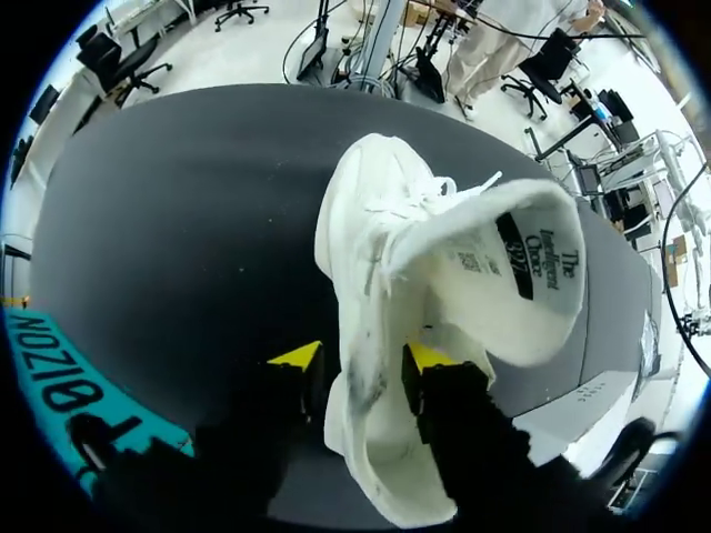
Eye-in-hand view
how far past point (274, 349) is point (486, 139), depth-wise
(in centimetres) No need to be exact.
10
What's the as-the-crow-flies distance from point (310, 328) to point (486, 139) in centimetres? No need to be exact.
33
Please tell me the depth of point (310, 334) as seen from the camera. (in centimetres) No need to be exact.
18
